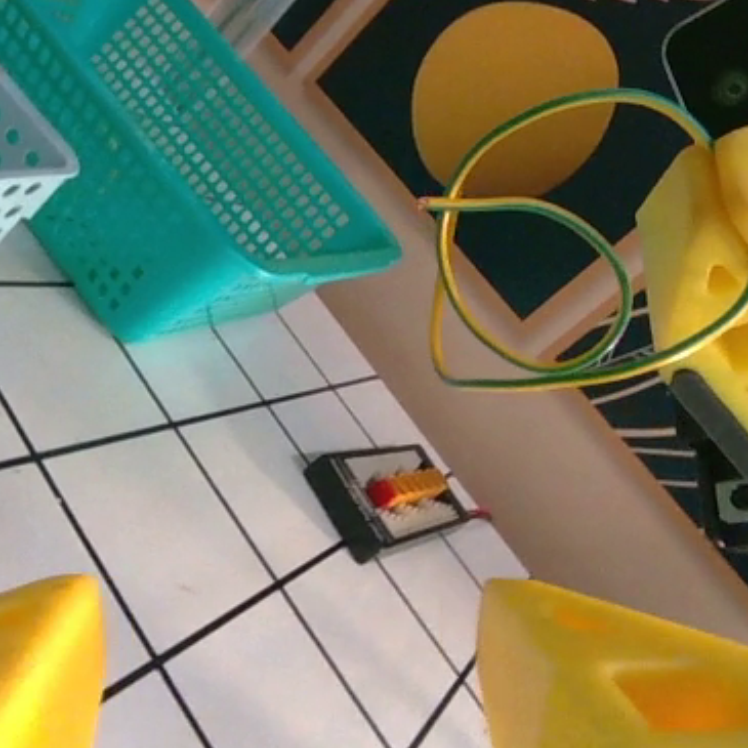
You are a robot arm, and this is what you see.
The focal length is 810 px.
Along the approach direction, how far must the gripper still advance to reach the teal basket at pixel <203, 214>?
The teal basket at pixel <203, 214>: 29.5 cm.
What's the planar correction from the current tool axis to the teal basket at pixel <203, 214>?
The gripper should go 3.6 cm left and 5.2 cm down.
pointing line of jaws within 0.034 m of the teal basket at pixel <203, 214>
nope
